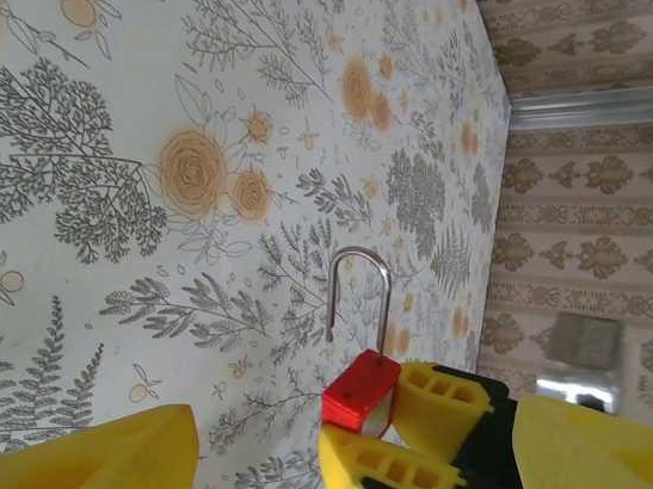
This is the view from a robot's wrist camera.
Prompt: How far is pixel [285, 390] from me, looking through this camera?
Options: 0.180 m | 0.299 m
Response: 0.299 m

Prompt: Give me the depth of pixel [362, 412].
Options: 0.053 m | 0.195 m | 0.082 m | 0.126 m
Response: 0.195 m

Prompt: Work out how far pixel [363, 121] is from the camera's viewpoint.
Options: 0.364 m | 0.513 m
Response: 0.364 m

Prompt: What distance is pixel [78, 26] from the camera at?
Options: 0.028 m | 0.178 m | 0.097 m | 0.052 m
Response: 0.178 m

Prompt: Let me know whether pixel [541, 258] is farther from the camera than 0.49 m.
Options: Yes | No
Response: Yes

Prompt: Camera-to-pixel [494, 143] range?
Options: 0.715 m | 0.330 m
Response: 0.715 m

